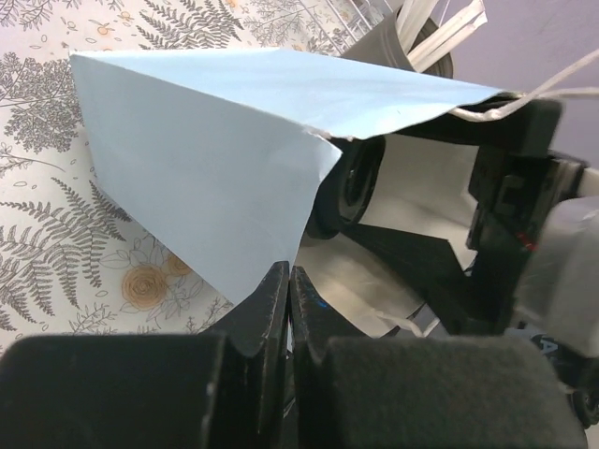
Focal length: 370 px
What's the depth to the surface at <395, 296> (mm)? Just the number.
243
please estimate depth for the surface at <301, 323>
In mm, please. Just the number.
86
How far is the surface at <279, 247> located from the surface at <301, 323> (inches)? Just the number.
2.6
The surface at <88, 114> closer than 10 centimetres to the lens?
no
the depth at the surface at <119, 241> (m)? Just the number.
0.327
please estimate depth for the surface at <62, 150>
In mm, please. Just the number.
315
